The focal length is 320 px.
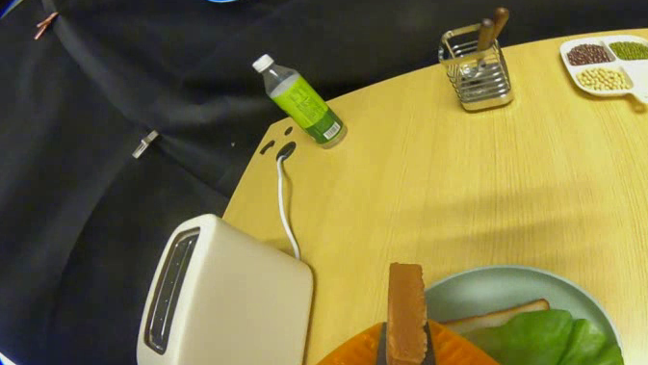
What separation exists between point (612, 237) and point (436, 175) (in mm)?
219

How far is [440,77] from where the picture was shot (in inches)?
20.76

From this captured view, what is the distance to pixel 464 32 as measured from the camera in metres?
0.361

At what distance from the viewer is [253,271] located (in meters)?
0.282

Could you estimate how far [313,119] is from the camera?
0.525 metres

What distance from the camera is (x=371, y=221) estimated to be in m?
0.378

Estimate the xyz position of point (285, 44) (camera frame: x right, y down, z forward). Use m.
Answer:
(-0.103, -0.342, 0.635)

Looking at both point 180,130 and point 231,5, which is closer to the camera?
point 231,5

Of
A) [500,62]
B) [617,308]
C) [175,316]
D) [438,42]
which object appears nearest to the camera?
[617,308]

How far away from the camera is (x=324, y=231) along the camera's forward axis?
422 millimetres

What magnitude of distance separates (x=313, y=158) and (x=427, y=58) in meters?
0.322

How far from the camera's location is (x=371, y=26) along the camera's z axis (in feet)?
1.796

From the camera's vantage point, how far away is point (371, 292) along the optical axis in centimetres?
30.9

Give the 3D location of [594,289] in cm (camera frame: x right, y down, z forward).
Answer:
(20.7, 9.8, 16.7)

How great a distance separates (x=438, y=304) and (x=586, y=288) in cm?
12.9

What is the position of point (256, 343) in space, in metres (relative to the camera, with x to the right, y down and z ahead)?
(-0.072, 0.163, 0.251)

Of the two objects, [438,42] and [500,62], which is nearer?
[500,62]

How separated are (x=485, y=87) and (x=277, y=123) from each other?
0.605 m

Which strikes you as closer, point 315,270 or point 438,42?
point 315,270

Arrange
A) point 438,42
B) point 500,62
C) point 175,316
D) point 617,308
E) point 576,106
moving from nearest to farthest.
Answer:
point 617,308
point 175,316
point 576,106
point 500,62
point 438,42

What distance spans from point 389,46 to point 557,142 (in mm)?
417

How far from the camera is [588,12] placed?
0.335 m

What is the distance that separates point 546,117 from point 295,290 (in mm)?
374
